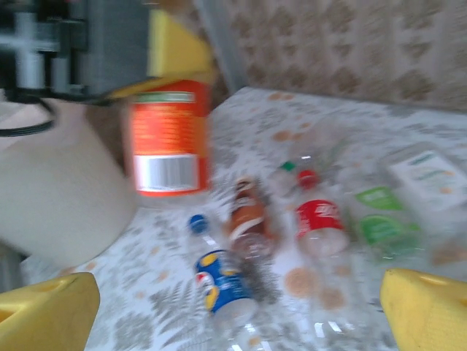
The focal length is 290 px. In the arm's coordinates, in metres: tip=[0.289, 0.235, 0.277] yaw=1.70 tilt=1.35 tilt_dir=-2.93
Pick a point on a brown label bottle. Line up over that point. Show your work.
Brown label bottle: pixel (246, 210)
Where the gripper would land: below the picture
Offset right in the picture ≈ -0.053 m
Offset up in the picture ≈ 0.229 m
Picture right, in the arm's axes = (cos(yaw), sin(yaw)) = (cos(1.70), sin(1.70)) = (-0.129, 0.992)
Picture up, in the arm's axes = (-sin(yaw), cos(yaw)) = (-0.992, -0.129)
Move = offset right × picture right + offset up × picture up = -0.053 × (-0.129, 0.992) + 0.229 × (-0.992, -0.129) = (-0.220, -0.082) m
New position = tip + move = (0.289, 0.235) + (-0.220, -0.082) = (0.069, 0.153) m
Length of the move = √((-0.220)² + (-0.082)²) = 0.235 m
Already lined up (within 0.02 m)? 0.235 ≥ 0.02, so no
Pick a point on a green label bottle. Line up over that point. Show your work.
Green label bottle: pixel (376, 219)
Where the gripper would land: below the picture
Offset right in the picture ≈ 0.098 m
Offset up in the picture ≈ 0.168 m
Picture right, in the arm's axes = (cos(yaw), sin(yaw)) = (cos(1.70), sin(1.70)) = (-0.129, 0.992)
Picture up, in the arm's axes = (-sin(yaw), cos(yaw)) = (-0.992, -0.129)
Move = offset right × picture right + offset up × picture up = 0.098 × (-0.129, 0.992) + 0.168 × (-0.992, -0.129) = (-0.179, 0.076) m
New position = tip + move = (0.289, 0.235) + (-0.179, 0.076) = (0.110, 0.311) m
Length of the move = √((-0.179)² + 0.076²) = 0.194 m
Already lined up (within 0.02 m)? 0.194 ≥ 0.02, so no
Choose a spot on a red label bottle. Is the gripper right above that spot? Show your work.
Red label bottle: pixel (319, 219)
Where the gripper would land: below the picture
Offset right in the picture ≈ 0.038 m
Offset up in the picture ≈ 0.183 m
Picture right, in the arm's axes = (cos(yaw), sin(yaw)) = (cos(1.70), sin(1.70)) = (-0.129, 0.992)
Picture up, in the arm's axes = (-sin(yaw), cos(yaw)) = (-0.992, -0.129)
Move = offset right × picture right + offset up × picture up = 0.038 × (-0.129, 0.992) + 0.183 × (-0.992, -0.129) = (-0.186, 0.014) m
New position = tip + move = (0.289, 0.235) + (-0.186, 0.014) = (0.103, 0.249) m
Length of the move = √((-0.186)² + 0.014²) = 0.187 m
Lined up (within 0.02 m)? 0.187 ≥ 0.02, so no
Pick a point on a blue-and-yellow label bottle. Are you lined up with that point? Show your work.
Blue-and-yellow label bottle: pixel (222, 287)
Where the gripper would land: below the picture
Offset right in the picture ≈ -0.087 m
Offset up in the picture ≈ 0.123 m
Picture right, in the arm's axes = (cos(yaw), sin(yaw)) = (cos(1.70), sin(1.70)) = (-0.129, 0.992)
Picture up, in the arm's axes = (-sin(yaw), cos(yaw)) = (-0.992, -0.129)
Move = offset right × picture right + offset up × picture up = -0.087 × (-0.129, 0.992) + 0.123 × (-0.992, -0.129) = (-0.111, -0.102) m
New position = tip + move = (0.289, 0.235) + (-0.111, -0.102) = (0.178, 0.133) m
Length of the move = √((-0.111)² + (-0.102)²) = 0.151 m
Lined up (within 0.02 m)? 0.151 ≥ 0.02, so no
